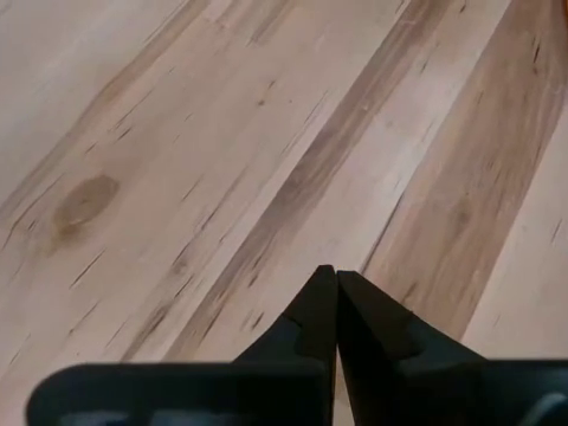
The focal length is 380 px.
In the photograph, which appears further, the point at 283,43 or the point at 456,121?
the point at 283,43

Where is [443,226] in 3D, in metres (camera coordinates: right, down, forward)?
(0.063, 0.005, 0.148)

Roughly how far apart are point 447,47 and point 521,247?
10.0 centimetres

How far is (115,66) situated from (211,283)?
0.12 m

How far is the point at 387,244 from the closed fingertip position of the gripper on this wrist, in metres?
0.05

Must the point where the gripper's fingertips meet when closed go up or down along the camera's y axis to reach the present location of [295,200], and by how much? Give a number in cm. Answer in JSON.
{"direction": "up", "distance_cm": 2.5}

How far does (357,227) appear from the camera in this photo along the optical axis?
0.15 metres

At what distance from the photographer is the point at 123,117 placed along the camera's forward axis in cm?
17.6

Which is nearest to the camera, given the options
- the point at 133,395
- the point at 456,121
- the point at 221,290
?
the point at 133,395

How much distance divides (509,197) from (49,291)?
183 millimetres

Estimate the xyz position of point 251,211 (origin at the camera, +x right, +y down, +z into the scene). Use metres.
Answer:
(-0.013, -0.001, 0.155)

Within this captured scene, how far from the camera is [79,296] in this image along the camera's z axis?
147 mm

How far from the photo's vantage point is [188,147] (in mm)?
168

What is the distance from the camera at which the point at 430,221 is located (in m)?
0.15

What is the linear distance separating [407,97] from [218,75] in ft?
0.29

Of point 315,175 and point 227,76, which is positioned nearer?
point 315,175

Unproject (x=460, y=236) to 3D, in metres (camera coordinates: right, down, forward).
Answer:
(0.069, 0.009, 0.147)

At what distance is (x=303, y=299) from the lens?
82 mm

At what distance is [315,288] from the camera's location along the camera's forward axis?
0.09 meters

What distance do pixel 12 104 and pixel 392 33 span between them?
181mm

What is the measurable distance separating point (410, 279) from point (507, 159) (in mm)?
69

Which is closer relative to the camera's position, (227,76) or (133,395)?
(133,395)

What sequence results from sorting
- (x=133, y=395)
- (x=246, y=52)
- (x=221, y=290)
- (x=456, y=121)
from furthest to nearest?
1. (x=246, y=52)
2. (x=456, y=121)
3. (x=221, y=290)
4. (x=133, y=395)

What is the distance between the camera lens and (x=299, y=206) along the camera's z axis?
155mm

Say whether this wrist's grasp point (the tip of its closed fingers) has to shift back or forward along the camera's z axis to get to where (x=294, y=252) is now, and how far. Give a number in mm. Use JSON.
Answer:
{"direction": "forward", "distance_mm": 40}

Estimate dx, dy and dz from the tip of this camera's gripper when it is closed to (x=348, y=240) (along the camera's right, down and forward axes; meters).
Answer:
(0.009, -0.009, 0.040)

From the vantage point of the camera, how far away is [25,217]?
160 millimetres
